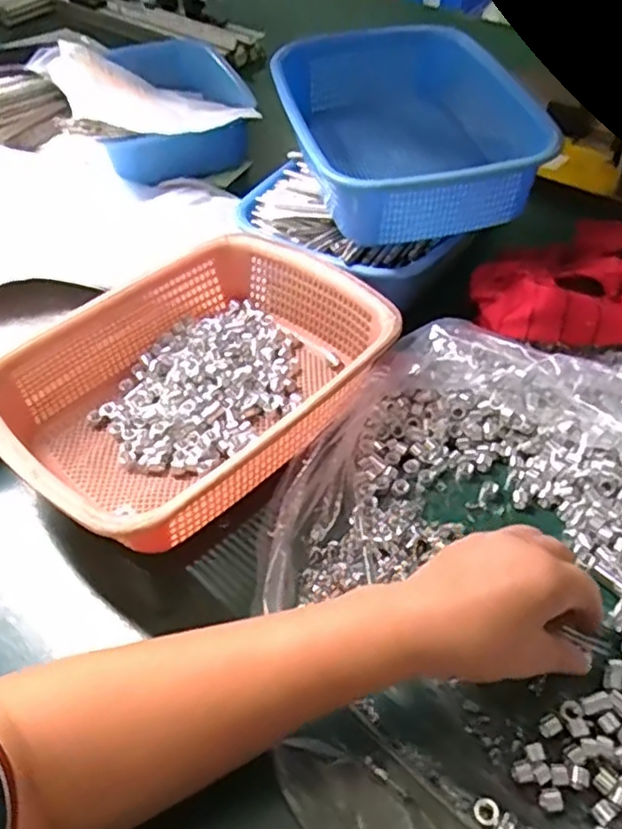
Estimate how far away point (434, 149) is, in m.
0.575
